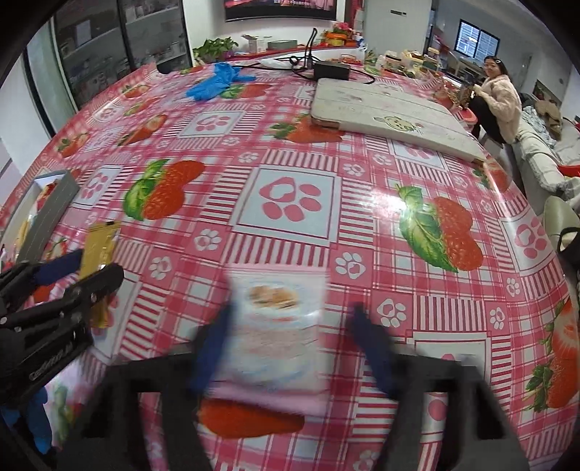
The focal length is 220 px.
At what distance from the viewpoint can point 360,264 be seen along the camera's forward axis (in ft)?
0.456

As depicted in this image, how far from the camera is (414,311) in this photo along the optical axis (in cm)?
12.2

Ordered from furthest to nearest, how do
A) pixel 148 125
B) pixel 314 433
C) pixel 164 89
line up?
pixel 164 89
pixel 148 125
pixel 314 433

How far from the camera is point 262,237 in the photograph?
0.149 meters

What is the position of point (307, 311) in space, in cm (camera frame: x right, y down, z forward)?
(0.7, 3.3, 11.1)

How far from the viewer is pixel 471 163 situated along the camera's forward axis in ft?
0.686

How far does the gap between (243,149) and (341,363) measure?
20.0 cm

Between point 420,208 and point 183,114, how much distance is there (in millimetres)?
334

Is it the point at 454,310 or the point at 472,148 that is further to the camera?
the point at 472,148

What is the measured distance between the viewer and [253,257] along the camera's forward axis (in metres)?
0.141

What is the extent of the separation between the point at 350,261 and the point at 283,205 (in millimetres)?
63

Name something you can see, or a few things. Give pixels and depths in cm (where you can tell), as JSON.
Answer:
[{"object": "pale fluffy coat", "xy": [498, 101]}, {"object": "white cranberry-crisp snack packet", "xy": [275, 326], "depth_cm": 10.7}]

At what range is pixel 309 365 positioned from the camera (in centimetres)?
10.4

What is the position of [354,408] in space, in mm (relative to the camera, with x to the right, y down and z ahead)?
(33, 86, 95)

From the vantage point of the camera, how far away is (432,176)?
18.8cm

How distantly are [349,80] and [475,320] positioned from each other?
43.1 centimetres

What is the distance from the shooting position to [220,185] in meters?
0.175

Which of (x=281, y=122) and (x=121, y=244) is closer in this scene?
(x=121, y=244)
